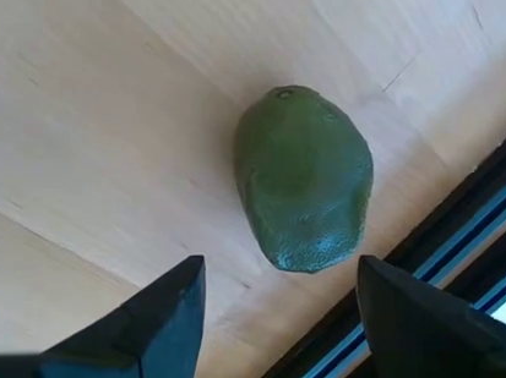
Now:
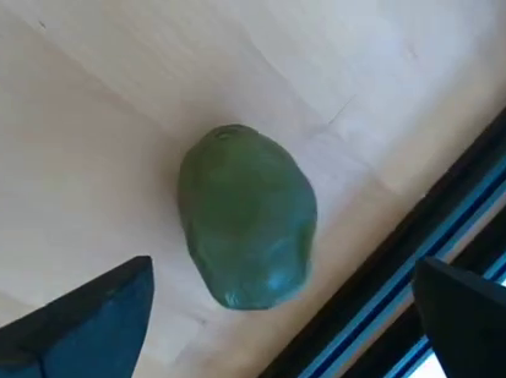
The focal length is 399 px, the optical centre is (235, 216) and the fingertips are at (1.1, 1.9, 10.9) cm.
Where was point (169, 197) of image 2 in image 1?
[224, 159]
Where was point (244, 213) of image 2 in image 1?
[301, 174]
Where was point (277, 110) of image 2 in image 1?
[334, 74]
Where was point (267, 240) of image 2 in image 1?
[321, 202]
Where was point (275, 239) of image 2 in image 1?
[329, 201]
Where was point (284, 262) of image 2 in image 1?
[337, 225]
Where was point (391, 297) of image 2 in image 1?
[435, 271]
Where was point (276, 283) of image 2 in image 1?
[326, 246]
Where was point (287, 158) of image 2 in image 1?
[345, 120]
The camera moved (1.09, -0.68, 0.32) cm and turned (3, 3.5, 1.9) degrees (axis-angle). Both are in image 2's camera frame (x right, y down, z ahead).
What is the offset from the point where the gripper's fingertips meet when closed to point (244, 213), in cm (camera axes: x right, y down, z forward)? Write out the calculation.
Same point in image 1: (301, 174)
Lens distortion: small
Without the rotation = (301, 174) rotated by (-3, -3.5, -1.9) degrees = (275, 194)
Disparity in x = 275 − 244 = 31 px
Pixels from centre = 275 − 235 = 40 px
Depth = (focal length × move right − pixels from centre × move ahead) / disparity = (399 × 1.09 − 40 × 0.32) / 31 = (434.91 − 12.8) / 31 = 422.11 / 31 = 13.6 cm
Right of the camera = (x − centre x) × depth / focal length = (244 − 235) × 13.6 / 399 = 0.3 cm
Down from the camera = (y − centre y) × depth / focal length = (213 − 216) × 13.6 / 399 = -0.1 cm
Offset = (right, down, depth) − fingertips = (0.3, -0.1, 13.6) − (1.1, 1.9, 10.9) = (-0.8, -2.0, 2.7) cm
Is that point where the fingertips would close? no
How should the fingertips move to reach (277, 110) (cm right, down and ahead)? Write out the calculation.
Same point in image 1: (334, 74)
Lens distortion: small
Without the rotation = (334, 74) rotated by (-3, -3.5, -1.9) degrees = (303, 96)
Disparity in x = 303 − 277 = 26 px
Pixels from centre = 303 − 235 = 68 px
Depth = (focal length × move right − pixels from centre × move ahead) / disparity = (399 × 1.09 − 68 × 0.32) / 26 = (434.91 − 21.76) / 26 = 413.15 / 26 = 15.9 cm
Right of the camera = (x − centre x) × depth / focal length = (277 − 235) × 15.9 / 399 = 1.7 cm
Down from the camera = (y − centre y) × depth / focal length = (110 − 216) × 15.9 / 399 = -4.2 cm
Offset = (right, down, depth) − fingertips = (1.7, -4.2, 15.9) − (1.1, 1.9, 10.9) = (0.6, -6.1, 5.0) cm
Is that point where the fingertips would close? no
